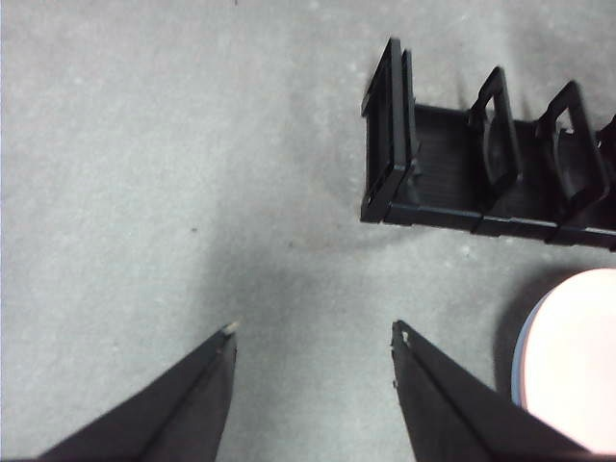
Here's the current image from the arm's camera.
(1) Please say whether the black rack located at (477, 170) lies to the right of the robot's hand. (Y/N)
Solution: Y
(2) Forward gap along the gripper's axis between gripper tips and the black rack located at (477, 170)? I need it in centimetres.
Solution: 27.1
